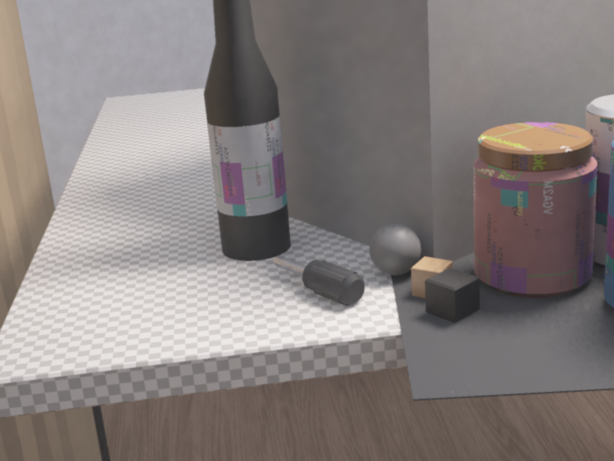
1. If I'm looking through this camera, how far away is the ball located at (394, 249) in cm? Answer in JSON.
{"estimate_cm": 66.4}
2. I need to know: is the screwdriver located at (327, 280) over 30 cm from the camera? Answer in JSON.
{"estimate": true}
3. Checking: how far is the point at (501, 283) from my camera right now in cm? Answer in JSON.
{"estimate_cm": 63.4}
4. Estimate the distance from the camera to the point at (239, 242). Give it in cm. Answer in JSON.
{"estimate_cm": 73.5}
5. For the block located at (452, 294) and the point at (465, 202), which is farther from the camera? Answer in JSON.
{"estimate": "point at (465, 202)"}
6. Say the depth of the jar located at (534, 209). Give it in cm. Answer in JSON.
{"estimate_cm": 60.3}
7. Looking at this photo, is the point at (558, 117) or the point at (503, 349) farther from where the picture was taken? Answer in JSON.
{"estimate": "point at (558, 117)"}
